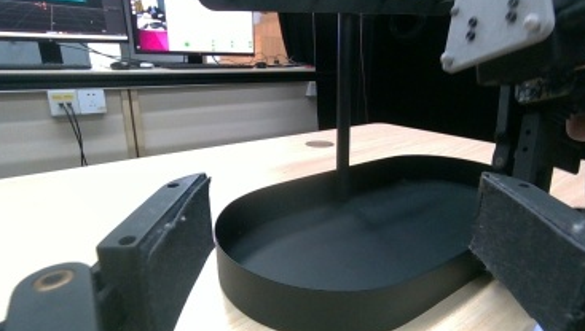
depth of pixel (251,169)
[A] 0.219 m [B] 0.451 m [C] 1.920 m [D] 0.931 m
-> B
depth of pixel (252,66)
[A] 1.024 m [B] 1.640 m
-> B
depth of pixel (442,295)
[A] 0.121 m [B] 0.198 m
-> B
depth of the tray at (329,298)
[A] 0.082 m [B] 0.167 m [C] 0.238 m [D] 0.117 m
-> B
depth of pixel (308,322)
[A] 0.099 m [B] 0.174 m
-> B
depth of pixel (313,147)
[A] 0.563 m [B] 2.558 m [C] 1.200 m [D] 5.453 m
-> A
